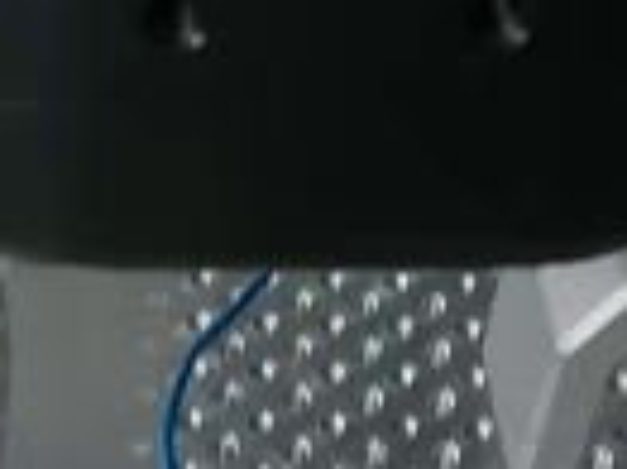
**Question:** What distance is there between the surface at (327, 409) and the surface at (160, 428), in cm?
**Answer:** 4.8 centimeters.

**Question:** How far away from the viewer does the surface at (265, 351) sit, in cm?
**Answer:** 42.8 centimeters.

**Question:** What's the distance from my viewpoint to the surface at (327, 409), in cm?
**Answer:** 41.0 centimeters.

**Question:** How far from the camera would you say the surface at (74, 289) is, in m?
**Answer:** 0.445 meters.

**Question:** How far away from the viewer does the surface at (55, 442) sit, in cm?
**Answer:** 39.7 centimeters.

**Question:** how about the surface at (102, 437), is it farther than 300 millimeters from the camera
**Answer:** Yes.

